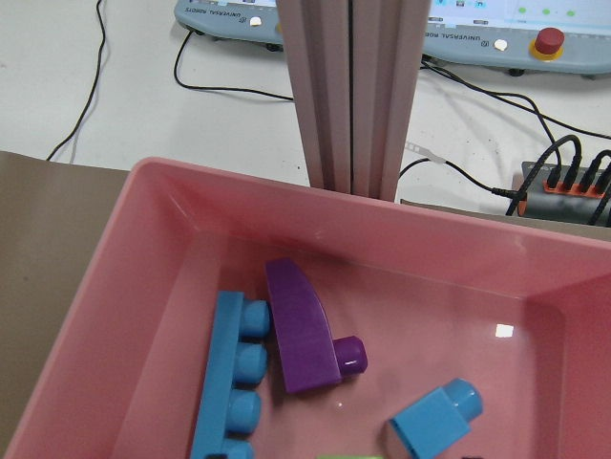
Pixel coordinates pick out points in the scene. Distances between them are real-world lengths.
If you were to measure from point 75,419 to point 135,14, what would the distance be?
597 millimetres

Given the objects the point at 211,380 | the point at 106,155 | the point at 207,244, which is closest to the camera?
the point at 211,380

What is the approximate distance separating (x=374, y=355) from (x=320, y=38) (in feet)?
0.75

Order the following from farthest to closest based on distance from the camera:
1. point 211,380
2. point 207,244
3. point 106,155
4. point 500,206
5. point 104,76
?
point 104,76 → point 106,155 → point 500,206 → point 207,244 → point 211,380

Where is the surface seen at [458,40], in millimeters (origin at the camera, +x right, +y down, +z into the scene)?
(185, -228, 537)

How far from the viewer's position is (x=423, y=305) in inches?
13.39

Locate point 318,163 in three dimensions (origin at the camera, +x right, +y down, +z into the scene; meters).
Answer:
(0.008, -0.042, 0.286)

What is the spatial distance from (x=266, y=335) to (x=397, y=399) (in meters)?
0.11

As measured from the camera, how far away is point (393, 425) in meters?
0.29

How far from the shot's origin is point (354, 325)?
0.34 meters

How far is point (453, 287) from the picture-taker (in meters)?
0.34

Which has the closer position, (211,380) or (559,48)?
(211,380)

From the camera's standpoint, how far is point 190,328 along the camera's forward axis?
351 mm

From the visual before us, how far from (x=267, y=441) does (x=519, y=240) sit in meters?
0.22

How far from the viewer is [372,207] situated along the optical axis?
27.0cm

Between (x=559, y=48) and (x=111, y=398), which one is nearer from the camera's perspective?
(x=111, y=398)

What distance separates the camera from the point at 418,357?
1.069 feet

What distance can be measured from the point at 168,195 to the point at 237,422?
0.17 m

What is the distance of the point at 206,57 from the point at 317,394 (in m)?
0.48

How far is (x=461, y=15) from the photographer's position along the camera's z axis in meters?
0.56

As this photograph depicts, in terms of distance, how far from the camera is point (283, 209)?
1.008ft

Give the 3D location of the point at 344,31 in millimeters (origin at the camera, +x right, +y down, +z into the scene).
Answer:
(16, -82, 184)
